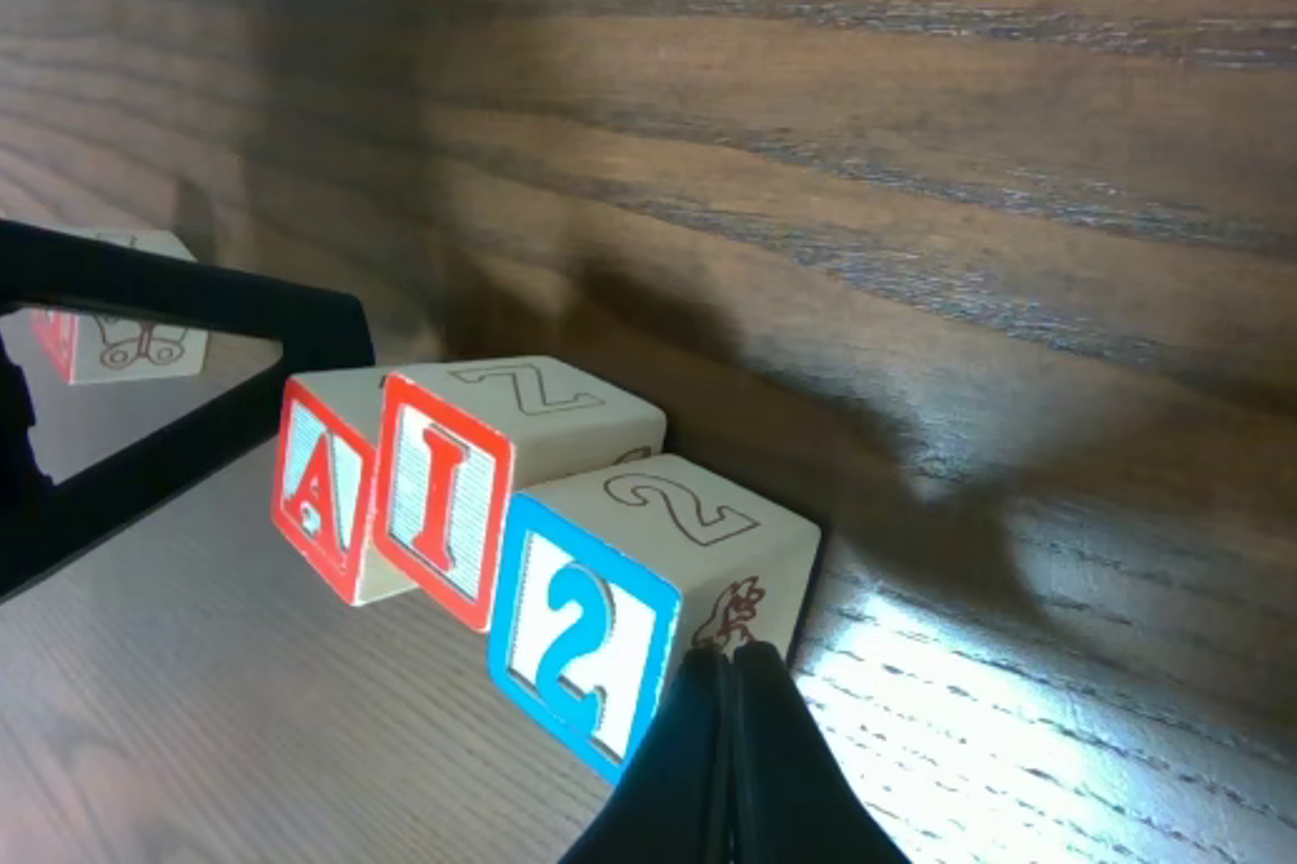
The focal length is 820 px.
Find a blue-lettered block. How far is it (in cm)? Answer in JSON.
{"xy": [657, 562], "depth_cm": 9.1}
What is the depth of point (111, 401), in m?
0.264
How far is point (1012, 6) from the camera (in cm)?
9.1
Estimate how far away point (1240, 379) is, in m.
0.082
